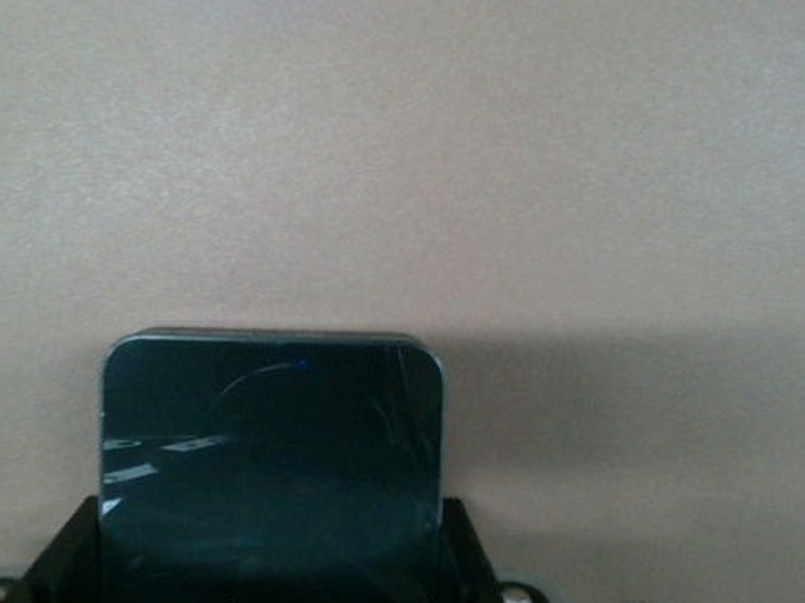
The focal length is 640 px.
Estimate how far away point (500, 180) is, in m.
0.149
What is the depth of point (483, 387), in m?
0.150
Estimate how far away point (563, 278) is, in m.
0.149
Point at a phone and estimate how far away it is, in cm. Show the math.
Pixel: (271, 460)
Edges: (102, 507), (440, 507)
Size in the image = 440 - 102 = 338 px
Actual size ~ 7.2 cm
Depth = focal length * actual size / size in the image = 640 * 7.2 / 338 = 13.6 cm
